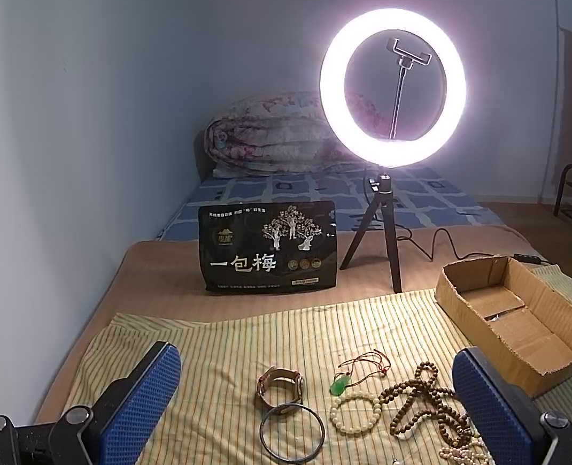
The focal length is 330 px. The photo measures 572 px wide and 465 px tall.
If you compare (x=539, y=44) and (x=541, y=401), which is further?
(x=539, y=44)

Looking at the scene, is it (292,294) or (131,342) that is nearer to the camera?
(131,342)

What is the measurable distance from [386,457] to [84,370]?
0.420 metres

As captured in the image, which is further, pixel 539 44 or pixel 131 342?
pixel 539 44

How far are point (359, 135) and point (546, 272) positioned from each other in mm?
506

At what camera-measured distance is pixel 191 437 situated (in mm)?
313

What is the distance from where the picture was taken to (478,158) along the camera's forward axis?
5.894 ft

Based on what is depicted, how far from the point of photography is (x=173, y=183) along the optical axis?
102.6 centimetres

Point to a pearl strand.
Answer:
[467, 456]

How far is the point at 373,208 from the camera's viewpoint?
57.0cm

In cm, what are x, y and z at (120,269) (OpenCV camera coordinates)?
(-36.5, 7.5, 65.5)

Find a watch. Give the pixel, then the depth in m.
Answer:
[281, 387], 0.381 m

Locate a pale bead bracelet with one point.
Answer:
(356,413)

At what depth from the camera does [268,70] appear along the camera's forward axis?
1613 millimetres

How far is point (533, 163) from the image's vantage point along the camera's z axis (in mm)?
1767

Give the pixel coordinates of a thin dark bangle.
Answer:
[292,434]

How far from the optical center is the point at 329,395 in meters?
0.366

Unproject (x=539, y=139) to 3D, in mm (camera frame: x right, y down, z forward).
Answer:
(1704, -675, 1693)

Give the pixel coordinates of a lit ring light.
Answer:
(392, 86)

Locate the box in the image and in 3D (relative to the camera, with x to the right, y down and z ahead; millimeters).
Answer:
(555, 314), at (434, 127, 389)

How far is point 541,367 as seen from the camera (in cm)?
32.9

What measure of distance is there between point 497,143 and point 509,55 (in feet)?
1.976

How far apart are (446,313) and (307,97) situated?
3.409 ft
